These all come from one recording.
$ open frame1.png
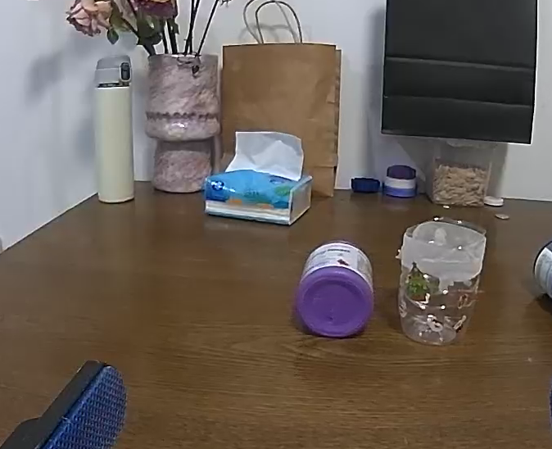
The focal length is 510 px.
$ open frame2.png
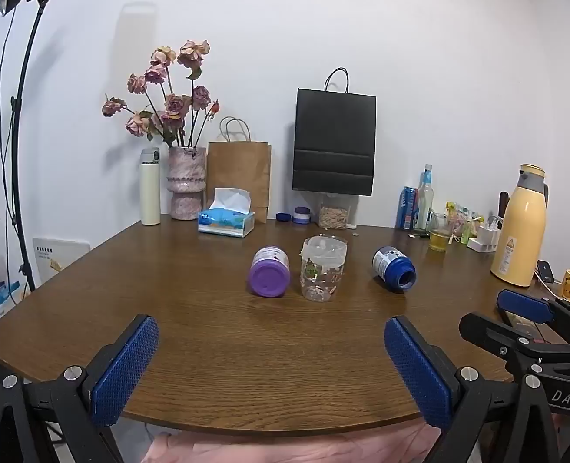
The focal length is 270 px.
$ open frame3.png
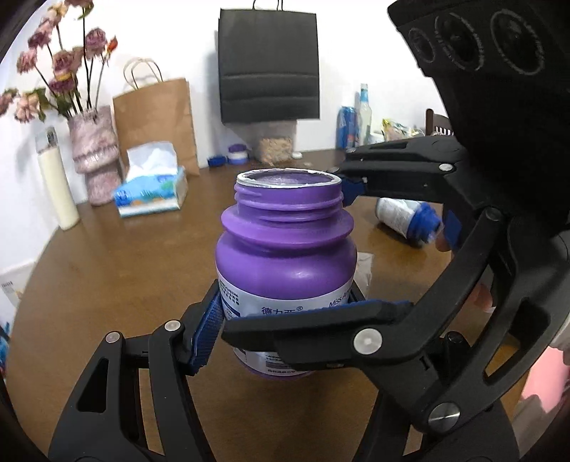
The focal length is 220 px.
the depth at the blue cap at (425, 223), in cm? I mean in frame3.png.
25.0
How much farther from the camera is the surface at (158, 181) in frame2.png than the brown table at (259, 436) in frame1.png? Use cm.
43.8
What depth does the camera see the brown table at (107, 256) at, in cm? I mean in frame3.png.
25.7
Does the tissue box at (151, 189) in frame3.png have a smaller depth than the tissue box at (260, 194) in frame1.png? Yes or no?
Yes.
